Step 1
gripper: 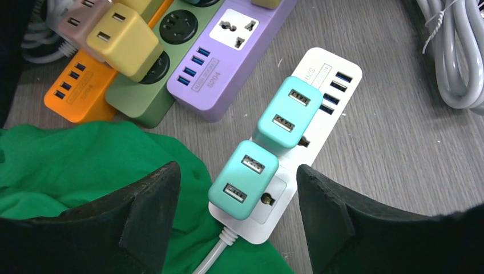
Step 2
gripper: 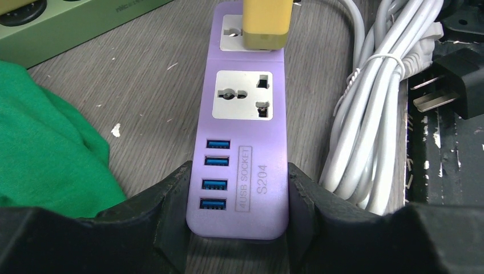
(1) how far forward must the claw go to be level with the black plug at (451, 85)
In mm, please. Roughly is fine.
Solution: 38 mm
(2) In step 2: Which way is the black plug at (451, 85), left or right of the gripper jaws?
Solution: Right
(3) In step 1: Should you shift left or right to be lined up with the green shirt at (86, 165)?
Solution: Left
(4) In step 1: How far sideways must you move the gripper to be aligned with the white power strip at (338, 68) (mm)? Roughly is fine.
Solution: 79 mm right
